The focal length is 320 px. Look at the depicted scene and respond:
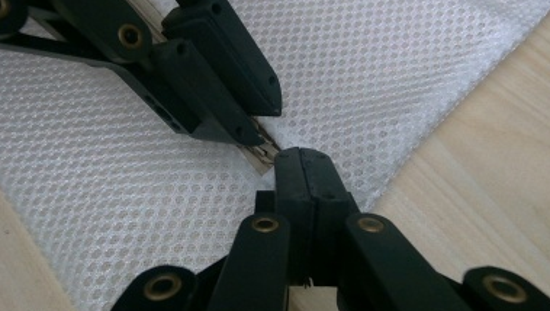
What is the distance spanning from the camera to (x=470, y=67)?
12.6 centimetres

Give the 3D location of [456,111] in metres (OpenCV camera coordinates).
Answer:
(0.072, -0.018, 0.126)

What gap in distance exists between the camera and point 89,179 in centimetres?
11.3

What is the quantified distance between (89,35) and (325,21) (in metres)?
0.100

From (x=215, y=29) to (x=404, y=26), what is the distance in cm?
8.9

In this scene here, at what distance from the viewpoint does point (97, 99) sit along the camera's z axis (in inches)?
4.84

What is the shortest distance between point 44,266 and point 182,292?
8.7 centimetres

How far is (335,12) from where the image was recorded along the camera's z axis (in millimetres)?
136

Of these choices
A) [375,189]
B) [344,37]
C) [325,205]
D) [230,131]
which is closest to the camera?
[325,205]

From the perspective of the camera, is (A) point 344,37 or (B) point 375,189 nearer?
(B) point 375,189

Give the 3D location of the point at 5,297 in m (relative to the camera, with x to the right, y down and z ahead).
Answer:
(-0.089, 0.047, 0.102)

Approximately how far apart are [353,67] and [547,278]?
10.0 centimetres

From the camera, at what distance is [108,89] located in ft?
0.408

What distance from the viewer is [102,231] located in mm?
106

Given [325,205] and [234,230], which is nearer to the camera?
[325,205]

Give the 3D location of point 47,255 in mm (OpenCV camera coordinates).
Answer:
(-78, 34, 107)

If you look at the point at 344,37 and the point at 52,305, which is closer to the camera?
the point at 52,305

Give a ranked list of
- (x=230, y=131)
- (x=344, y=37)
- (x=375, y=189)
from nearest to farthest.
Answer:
(x=230, y=131) < (x=375, y=189) < (x=344, y=37)

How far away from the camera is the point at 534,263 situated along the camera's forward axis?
0.108m

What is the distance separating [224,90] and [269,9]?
7.1cm

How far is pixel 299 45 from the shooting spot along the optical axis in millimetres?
131

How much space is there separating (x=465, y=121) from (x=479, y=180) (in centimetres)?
2.4

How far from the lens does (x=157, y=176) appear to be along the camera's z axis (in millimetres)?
113
